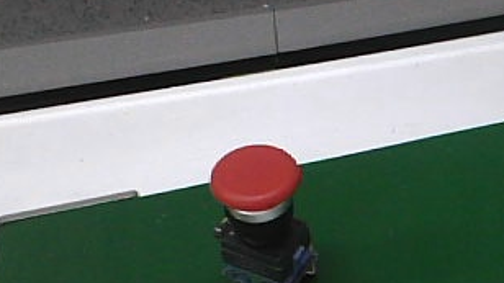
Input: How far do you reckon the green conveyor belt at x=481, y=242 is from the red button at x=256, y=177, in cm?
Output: 13.2 centimeters
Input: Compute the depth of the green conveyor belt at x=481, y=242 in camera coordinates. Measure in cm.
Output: 40.4 centimeters
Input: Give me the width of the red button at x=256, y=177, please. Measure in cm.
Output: 3.6 centimeters
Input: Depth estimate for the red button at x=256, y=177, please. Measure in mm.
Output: 329 millimeters
